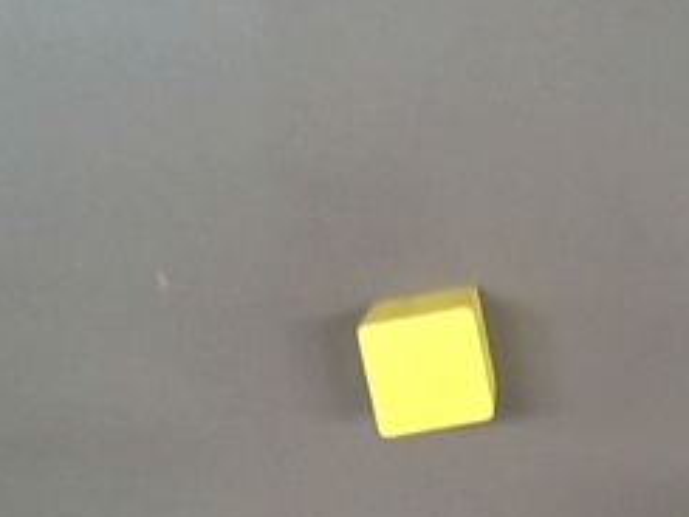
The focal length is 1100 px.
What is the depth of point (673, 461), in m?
0.511
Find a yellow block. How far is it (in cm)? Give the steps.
Location: (430, 363)
Opposite edges: (416, 295), (439, 431)
Apparent size = sqrt((439 - 416)^2 + (431 - 295)^2) = 138 px
Actual size: about 6.0 cm
Distance = focal length * actual size / apparent size = 1100 * 6.0 / 138 = 47.8 cm
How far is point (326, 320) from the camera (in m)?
0.503
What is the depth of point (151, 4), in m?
0.470
